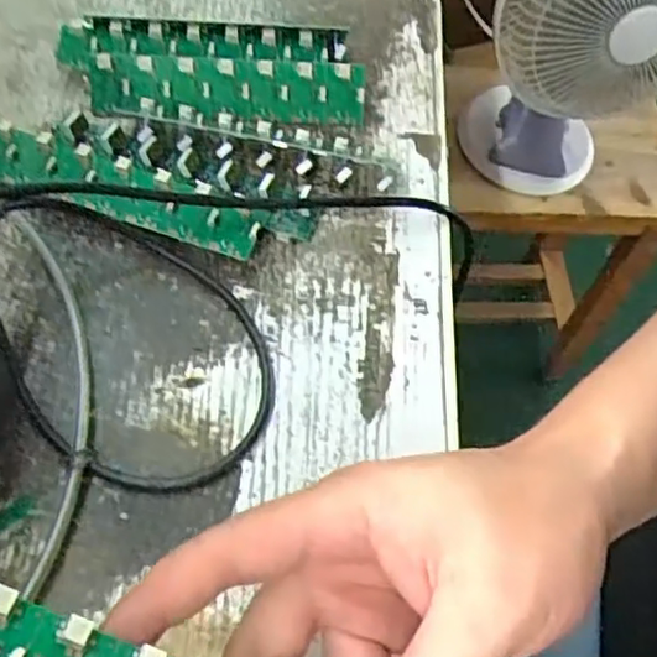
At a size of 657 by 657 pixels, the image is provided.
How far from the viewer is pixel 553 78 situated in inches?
26.00

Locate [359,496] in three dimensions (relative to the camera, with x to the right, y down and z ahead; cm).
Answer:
(0.9, 4.8, 23.2)

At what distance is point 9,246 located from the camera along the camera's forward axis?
36.3 centimetres

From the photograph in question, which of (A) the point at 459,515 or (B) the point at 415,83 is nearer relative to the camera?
(A) the point at 459,515

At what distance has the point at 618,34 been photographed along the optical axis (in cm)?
62.7

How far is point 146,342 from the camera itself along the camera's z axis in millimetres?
345

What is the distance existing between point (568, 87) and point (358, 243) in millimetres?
387

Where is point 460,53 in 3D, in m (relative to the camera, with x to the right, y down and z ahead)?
(0.181, -0.376, 1.090)

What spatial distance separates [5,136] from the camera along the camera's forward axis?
37.4cm

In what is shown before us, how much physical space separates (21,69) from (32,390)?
187 mm

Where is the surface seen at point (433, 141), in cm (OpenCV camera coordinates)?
(5.5, -9.8, 41.9)

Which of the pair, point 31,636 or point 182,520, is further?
point 182,520

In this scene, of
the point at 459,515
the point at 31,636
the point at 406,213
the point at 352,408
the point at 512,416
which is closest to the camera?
the point at 31,636

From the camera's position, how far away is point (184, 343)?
346 millimetres

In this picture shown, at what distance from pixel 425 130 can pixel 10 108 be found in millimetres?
212

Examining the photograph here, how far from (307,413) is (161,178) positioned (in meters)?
0.13

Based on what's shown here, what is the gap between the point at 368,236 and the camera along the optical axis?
1.264 ft

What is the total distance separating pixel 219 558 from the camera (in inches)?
8.81

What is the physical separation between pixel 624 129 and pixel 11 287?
0.73 metres

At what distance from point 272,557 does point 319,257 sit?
0.18m

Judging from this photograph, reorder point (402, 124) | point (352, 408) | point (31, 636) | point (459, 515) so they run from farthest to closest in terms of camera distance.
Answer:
point (402, 124)
point (352, 408)
point (459, 515)
point (31, 636)

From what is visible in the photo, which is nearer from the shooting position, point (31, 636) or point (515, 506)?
point (31, 636)

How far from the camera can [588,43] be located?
2.081 feet
